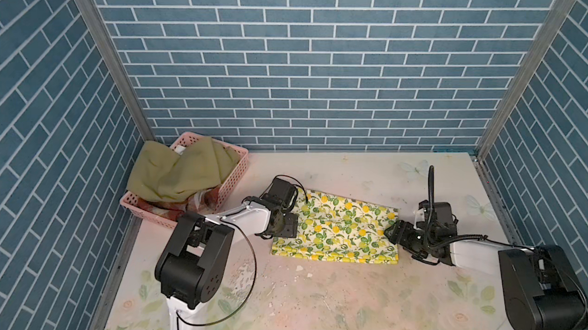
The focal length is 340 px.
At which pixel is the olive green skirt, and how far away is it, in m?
(157, 172), 1.088 m
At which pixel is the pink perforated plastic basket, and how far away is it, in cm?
(127, 201), 102.2 cm
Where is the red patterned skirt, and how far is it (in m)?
(203, 201), 0.946 m
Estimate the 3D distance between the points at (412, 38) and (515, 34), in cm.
28.6
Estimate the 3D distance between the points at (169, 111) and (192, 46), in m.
0.276
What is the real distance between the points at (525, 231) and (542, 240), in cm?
7.4
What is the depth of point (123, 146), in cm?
106.9
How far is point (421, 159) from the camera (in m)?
1.241
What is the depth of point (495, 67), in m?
1.029
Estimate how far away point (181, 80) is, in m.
1.051
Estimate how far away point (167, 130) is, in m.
1.205
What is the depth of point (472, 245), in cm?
64.7
